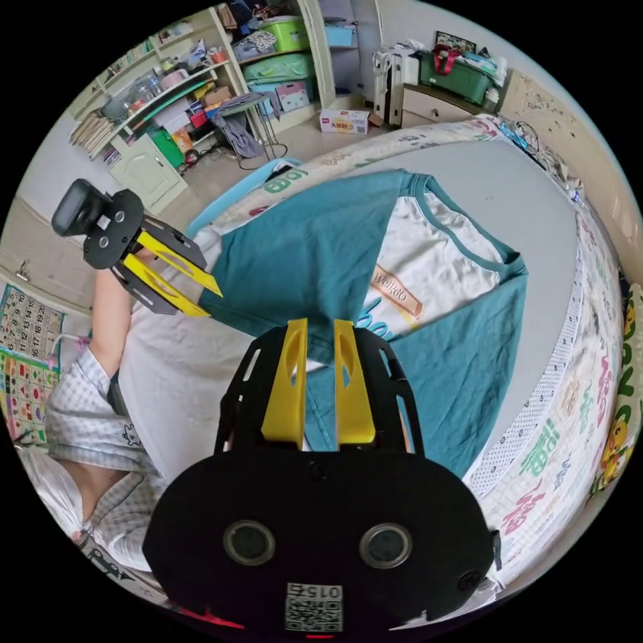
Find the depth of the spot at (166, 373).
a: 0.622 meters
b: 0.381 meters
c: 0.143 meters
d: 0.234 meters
d: 0.234 meters
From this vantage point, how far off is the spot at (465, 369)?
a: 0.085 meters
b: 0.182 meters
b: 0.182 meters
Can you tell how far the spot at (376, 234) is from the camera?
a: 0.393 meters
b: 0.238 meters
b: 0.238 meters
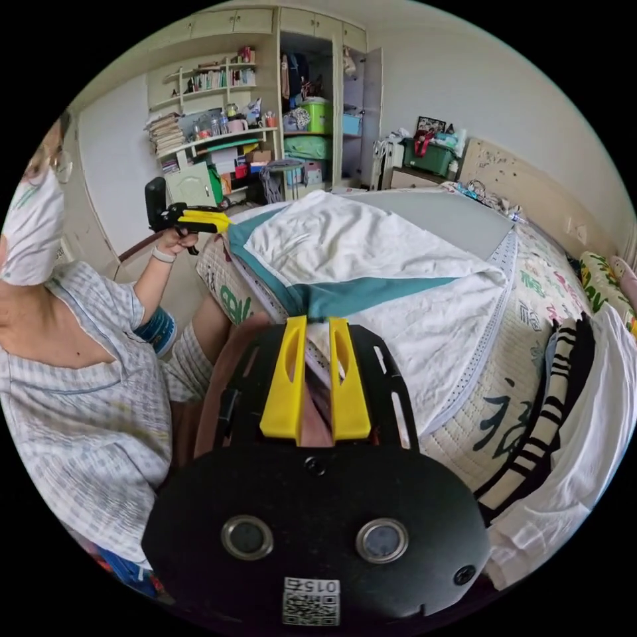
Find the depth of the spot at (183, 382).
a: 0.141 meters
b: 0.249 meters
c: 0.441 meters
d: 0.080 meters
c: 0.441 meters
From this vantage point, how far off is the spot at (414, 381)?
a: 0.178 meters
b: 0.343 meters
a: 0.178 meters
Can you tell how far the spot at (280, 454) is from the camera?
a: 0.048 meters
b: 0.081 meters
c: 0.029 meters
a: 0.048 meters
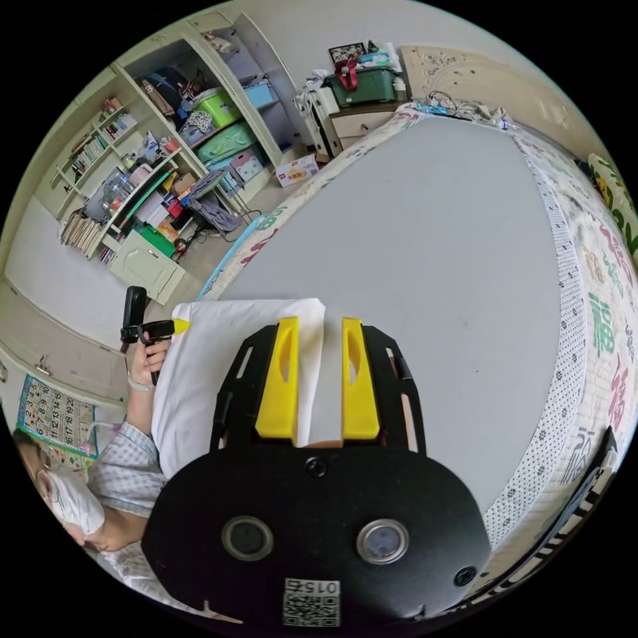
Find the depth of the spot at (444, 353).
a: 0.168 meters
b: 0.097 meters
a: 0.168 meters
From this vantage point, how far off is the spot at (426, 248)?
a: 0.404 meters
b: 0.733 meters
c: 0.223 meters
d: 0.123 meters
c: 0.223 meters
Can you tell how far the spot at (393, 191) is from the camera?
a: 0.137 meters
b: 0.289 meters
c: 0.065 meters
b: 0.289 meters
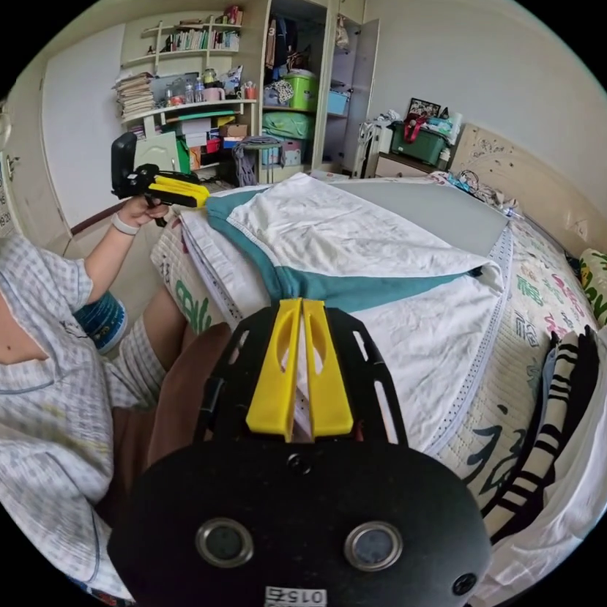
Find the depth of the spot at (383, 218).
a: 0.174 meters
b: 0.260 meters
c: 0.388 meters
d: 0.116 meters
c: 0.388 meters
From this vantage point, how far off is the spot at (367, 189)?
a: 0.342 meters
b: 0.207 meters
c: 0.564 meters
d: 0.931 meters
c: 0.564 meters
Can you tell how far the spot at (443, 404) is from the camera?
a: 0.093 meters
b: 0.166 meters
b: 0.166 meters
